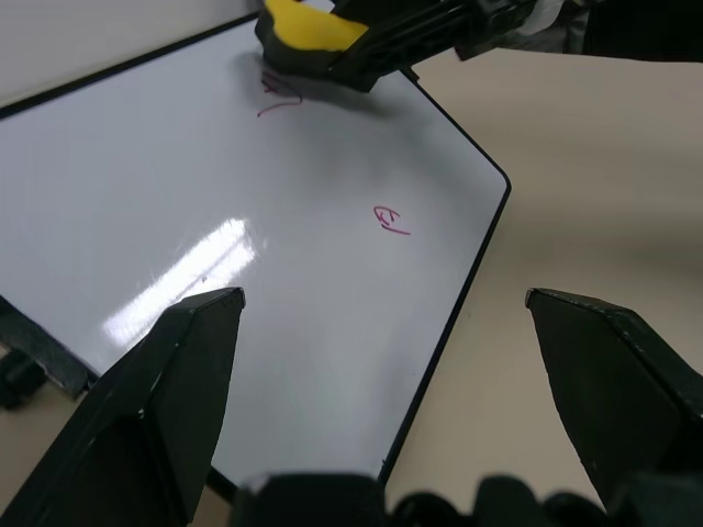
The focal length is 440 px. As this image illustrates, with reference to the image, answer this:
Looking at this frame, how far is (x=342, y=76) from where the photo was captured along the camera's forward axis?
231 millimetres

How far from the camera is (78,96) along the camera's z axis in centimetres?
17.3

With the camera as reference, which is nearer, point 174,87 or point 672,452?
point 672,452

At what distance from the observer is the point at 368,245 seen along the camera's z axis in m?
0.222

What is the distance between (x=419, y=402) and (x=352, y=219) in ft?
0.314

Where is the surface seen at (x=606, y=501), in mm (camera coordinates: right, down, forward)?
(44, 40, 74)

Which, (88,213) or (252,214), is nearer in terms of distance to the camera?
(88,213)

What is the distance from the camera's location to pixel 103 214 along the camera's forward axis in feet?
0.518

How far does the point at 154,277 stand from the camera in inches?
6.21

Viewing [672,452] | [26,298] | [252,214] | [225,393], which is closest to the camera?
[672,452]

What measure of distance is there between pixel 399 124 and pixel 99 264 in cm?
20.2

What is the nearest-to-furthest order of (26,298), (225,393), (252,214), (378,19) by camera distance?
(225,393) → (26,298) → (252,214) → (378,19)

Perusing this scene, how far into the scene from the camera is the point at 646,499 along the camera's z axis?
50 millimetres

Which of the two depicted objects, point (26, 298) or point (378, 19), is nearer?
point (26, 298)

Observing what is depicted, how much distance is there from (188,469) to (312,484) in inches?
1.22

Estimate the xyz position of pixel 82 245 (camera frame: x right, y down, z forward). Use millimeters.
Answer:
(-94, -8, 149)

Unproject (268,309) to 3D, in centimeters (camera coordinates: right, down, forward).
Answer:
(-3.4, 1.7, 17.7)

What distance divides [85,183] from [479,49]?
0.659 ft

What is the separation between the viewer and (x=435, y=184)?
0.274 meters

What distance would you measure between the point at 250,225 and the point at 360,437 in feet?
0.329

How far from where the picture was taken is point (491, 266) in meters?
0.271

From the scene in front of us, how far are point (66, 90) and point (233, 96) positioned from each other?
7.4cm

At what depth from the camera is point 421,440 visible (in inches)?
7.47
